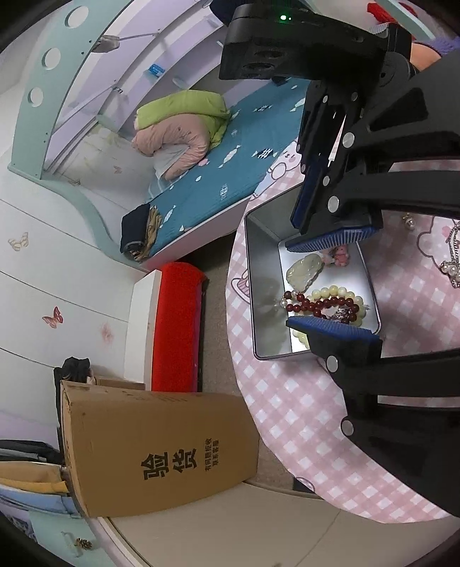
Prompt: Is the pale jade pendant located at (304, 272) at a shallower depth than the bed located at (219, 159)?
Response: yes

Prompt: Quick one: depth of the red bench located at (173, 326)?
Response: The depth at the red bench located at (173, 326) is 1152 mm.

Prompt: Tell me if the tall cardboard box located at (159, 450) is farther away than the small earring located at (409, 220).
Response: yes

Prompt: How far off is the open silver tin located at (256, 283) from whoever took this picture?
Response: The photo places the open silver tin located at (256, 283) at a depth of 193 mm.

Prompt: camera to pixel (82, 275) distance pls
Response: In camera coordinates, pixel (82, 275) has a depth of 1116 mm.

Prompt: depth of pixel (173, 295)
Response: The depth of pixel (173, 295) is 1205 mm.

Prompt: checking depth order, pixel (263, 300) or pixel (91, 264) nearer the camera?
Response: For pixel (263, 300) versus pixel (91, 264), closer to the camera is pixel (263, 300).

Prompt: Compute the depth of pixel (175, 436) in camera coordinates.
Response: From the viewpoint of this photo, pixel (175, 436) is 591 mm away.

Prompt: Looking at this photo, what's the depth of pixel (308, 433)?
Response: Seen from the camera, pixel (308, 433) lies at a depth of 166 mm.

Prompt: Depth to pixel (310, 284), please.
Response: Pixel (310, 284) appears at a camera distance of 217 mm.

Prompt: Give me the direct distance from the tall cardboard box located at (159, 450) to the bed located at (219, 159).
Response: The estimated distance from the bed located at (219, 159) to the tall cardboard box located at (159, 450) is 1392 mm.

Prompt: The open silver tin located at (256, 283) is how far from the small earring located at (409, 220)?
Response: Between the small earring located at (409, 220) and the open silver tin located at (256, 283), the distance is 169 mm.

